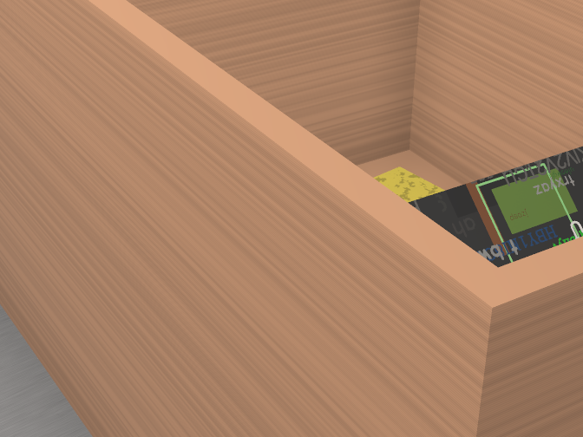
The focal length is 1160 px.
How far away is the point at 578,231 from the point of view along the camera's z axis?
547 millimetres

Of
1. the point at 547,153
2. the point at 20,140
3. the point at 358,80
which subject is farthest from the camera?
the point at 358,80

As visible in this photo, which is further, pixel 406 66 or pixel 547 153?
pixel 406 66

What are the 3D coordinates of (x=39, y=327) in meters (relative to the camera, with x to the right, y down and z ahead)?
(-0.121, 0.052, 0.555)

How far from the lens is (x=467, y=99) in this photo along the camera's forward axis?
69.6 centimetres

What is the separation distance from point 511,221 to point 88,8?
0.236m

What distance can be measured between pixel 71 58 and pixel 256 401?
0.145 meters

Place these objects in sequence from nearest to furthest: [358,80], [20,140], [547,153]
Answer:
[20,140], [547,153], [358,80]

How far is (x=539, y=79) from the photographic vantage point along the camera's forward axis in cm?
63.7

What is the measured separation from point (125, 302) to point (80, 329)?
7.0cm

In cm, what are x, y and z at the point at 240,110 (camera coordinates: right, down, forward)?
(-1.4, -2.9, 31.4)

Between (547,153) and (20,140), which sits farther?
(547,153)

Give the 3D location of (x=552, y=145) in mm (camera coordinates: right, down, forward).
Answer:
(144, -40, 642)

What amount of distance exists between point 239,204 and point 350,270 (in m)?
0.055

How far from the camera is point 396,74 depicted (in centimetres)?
72.6

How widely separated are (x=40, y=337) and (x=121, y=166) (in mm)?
188

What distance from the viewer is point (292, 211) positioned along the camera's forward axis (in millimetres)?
300

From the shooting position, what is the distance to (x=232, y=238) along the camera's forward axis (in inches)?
13.26

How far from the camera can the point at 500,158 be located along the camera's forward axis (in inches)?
26.93

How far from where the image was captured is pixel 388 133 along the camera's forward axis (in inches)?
29.36

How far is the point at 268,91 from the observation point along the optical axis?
67.8cm

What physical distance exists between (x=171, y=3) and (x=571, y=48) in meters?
0.212
